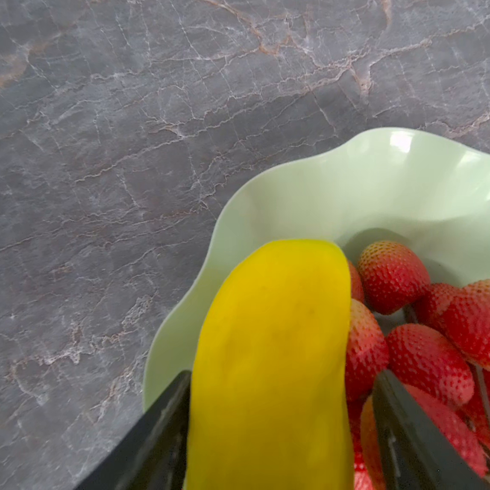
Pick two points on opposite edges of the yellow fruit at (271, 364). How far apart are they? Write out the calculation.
Actual size ≈ 4.8 cm
Endpoints: (193, 364), (345, 364)
Size in pixels = 345 - 193 = 152 px
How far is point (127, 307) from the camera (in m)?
0.169
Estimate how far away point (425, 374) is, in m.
0.115
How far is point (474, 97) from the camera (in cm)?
22.1
